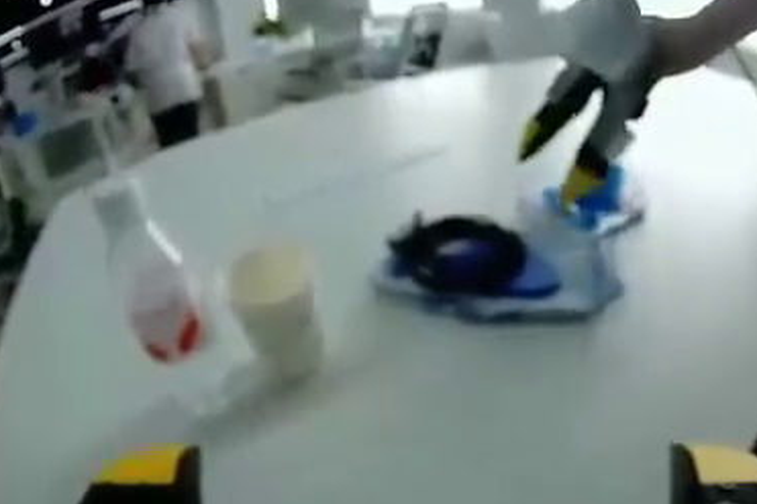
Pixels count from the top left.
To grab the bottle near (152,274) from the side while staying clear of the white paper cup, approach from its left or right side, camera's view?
left
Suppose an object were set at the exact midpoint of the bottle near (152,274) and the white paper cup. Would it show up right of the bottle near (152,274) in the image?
yes
